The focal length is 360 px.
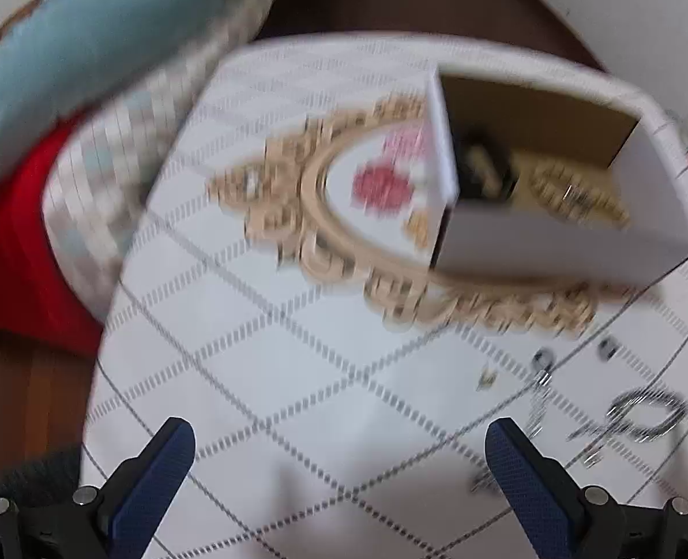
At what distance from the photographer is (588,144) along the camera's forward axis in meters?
0.225

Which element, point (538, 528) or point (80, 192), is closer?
point (538, 528)

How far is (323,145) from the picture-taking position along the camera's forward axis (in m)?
0.270

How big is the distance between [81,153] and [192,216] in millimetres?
166

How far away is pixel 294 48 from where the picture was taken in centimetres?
34.5

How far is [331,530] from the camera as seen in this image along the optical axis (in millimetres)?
160

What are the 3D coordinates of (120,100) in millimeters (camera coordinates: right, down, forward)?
(-247, -209, 303)

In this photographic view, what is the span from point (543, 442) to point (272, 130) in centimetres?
30.8

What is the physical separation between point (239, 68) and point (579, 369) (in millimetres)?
428

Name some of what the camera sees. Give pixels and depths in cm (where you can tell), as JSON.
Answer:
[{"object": "white cardboard box", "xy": [537, 240], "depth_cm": 16.8}, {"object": "blue pillow", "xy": [47, 75]}, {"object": "silver chain bracelet", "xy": [635, 419]}, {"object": "table", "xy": [278, 387], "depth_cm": 19.7}]

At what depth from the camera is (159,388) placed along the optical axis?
0.662 ft

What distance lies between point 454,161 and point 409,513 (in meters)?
0.213

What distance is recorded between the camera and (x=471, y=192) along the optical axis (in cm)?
21.1

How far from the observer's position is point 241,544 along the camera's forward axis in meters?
0.158

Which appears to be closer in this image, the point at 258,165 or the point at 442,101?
the point at 442,101

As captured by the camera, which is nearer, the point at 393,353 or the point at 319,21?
the point at 393,353

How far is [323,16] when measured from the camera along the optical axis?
1.226 meters

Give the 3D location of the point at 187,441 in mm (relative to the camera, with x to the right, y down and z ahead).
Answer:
(-49, 49, 94)
